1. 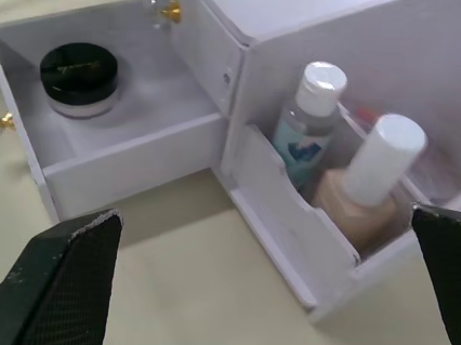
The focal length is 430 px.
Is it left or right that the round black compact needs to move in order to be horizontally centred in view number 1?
Right.
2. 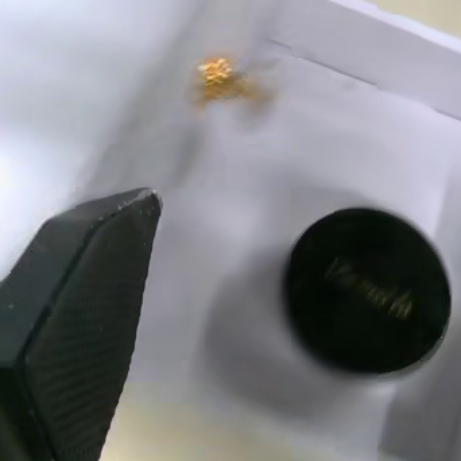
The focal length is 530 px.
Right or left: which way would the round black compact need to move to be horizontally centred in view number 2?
Left.
